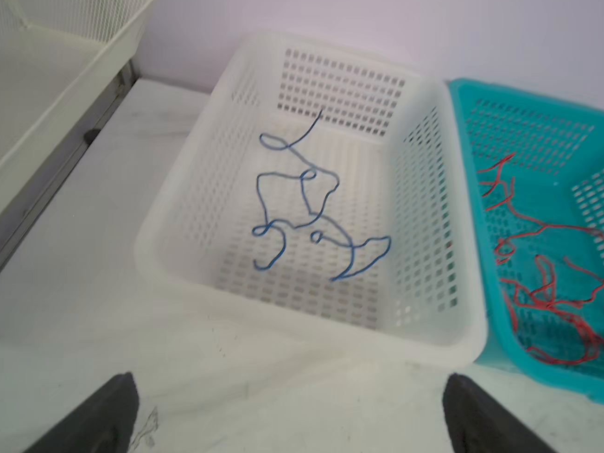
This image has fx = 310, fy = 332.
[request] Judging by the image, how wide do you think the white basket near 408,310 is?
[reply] Maybe 26.3 centimeters.
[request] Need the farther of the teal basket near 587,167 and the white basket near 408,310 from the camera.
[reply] I think the teal basket.
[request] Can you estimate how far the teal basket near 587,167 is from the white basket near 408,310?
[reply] Looks like 37.5 centimeters.
